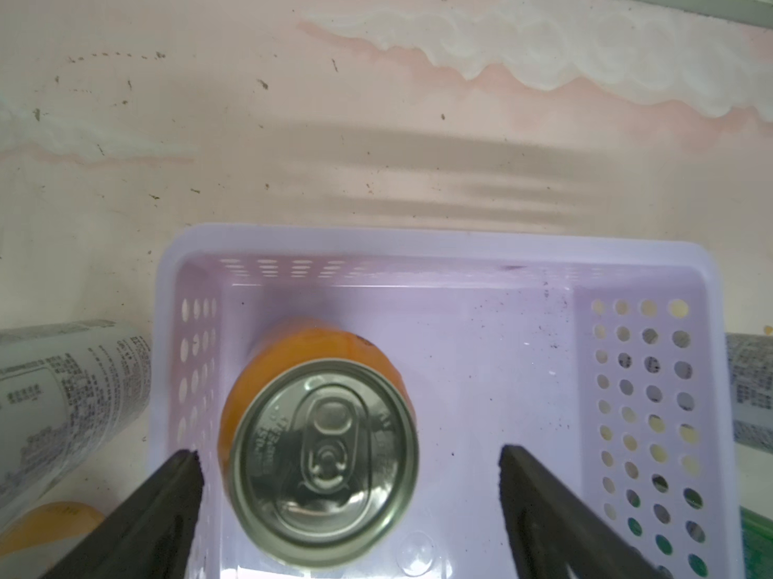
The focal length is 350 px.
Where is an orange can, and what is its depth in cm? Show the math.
Position in the image: (319, 415)
Edges: (228, 395), (410, 500)
Span in pixels = √((410 - 228)² + (500 - 395)²) = 210 px
True span ≈ 6.2 cm
Depth = focal length · true span / span in pixels = 350 · 6.2 / 210 = 10.3 cm
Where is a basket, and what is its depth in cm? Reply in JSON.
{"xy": [552, 343], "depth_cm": 24.3}
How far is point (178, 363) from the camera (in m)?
0.13
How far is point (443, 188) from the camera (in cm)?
24.0
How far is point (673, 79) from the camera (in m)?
0.28
